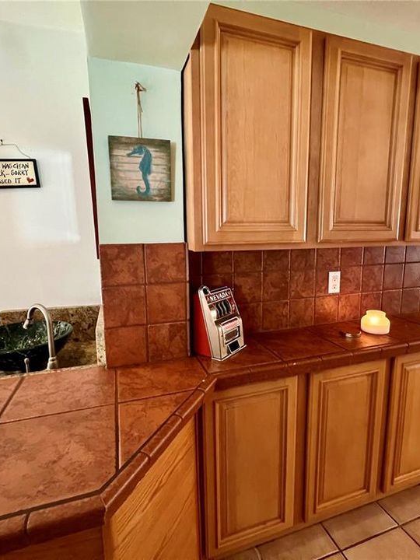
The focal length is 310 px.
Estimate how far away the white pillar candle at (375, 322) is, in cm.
154.9
